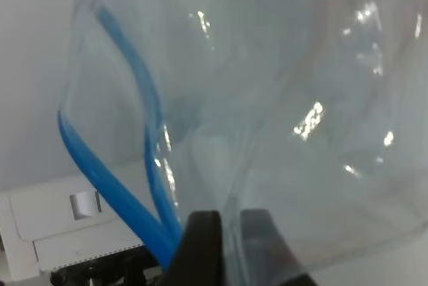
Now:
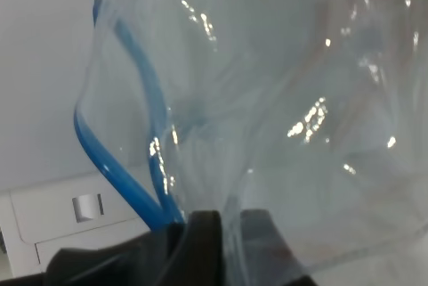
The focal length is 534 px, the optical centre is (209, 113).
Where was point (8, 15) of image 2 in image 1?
[3, 12]
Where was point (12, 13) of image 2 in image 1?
[7, 10]
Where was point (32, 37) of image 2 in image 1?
[27, 34]
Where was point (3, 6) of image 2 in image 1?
out of view
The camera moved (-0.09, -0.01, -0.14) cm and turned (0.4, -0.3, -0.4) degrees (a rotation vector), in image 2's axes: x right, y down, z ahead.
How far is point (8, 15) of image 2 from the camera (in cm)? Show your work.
In image 1: (3, 12)
Lens distortion: small
With the camera's turn undone = (3, 12) rotated by (-0.4, 0.3, 0.4) degrees = (7, 15)
Shift in x = 7 - 8 = -1 px, too small to triangulate
Depth by eye ≈ 73.6 cm
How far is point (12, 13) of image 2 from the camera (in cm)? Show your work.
In image 1: (7, 10)
Lens distortion: small
With the camera's turn undone = (7, 10) rotated by (-0.4, 0.3, 0.4) degrees = (11, 13)
Shift in x = 11 - 12 = -1 px, too small to triangulate
Depth by eye ≈ 73.5 cm
